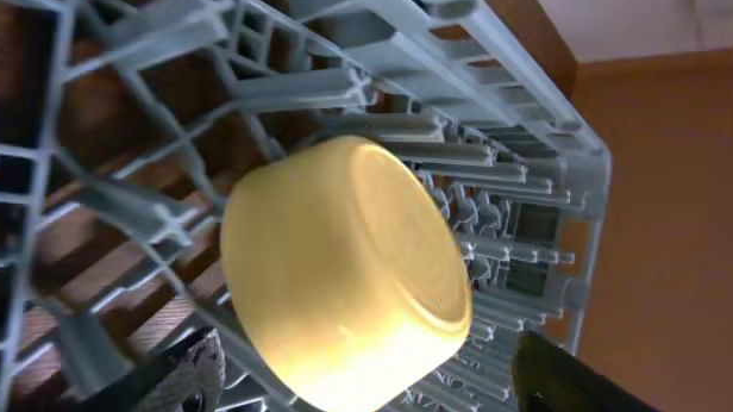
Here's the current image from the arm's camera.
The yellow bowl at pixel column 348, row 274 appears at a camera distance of 5.0 inches.
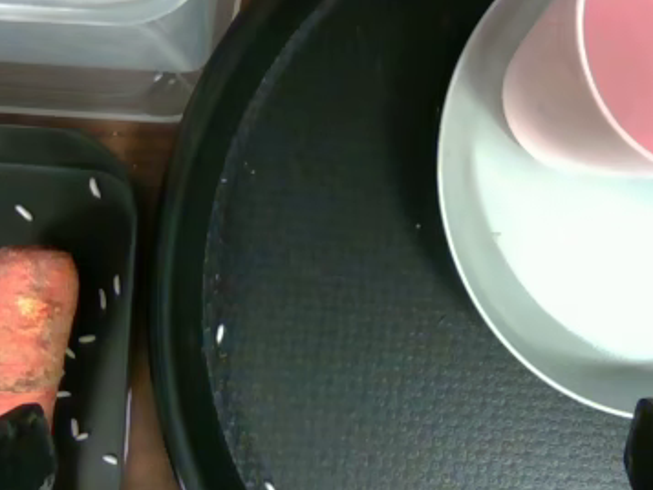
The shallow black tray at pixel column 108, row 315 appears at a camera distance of 8.8 inches.
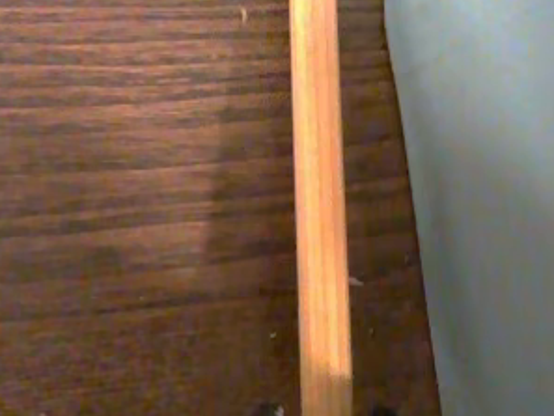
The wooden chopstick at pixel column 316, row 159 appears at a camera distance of 3.8 inches.
